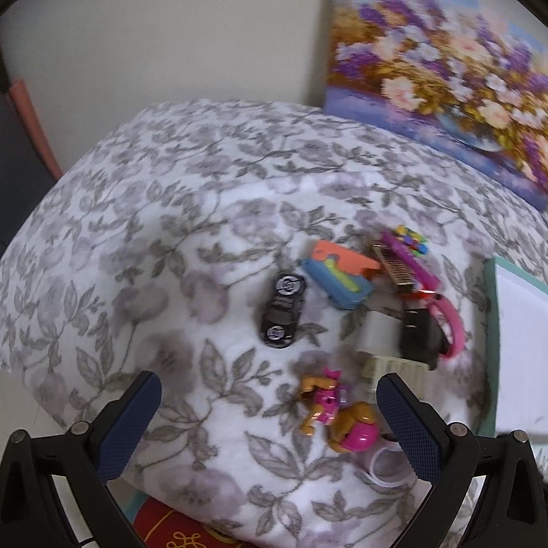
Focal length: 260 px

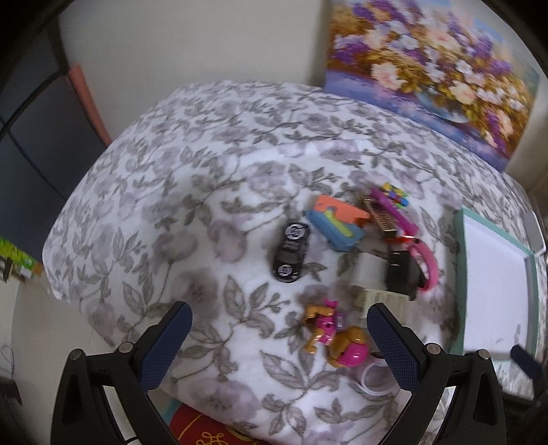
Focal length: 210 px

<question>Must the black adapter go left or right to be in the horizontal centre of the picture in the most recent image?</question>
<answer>left</answer>
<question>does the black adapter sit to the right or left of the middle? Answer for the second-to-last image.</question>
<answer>right</answer>
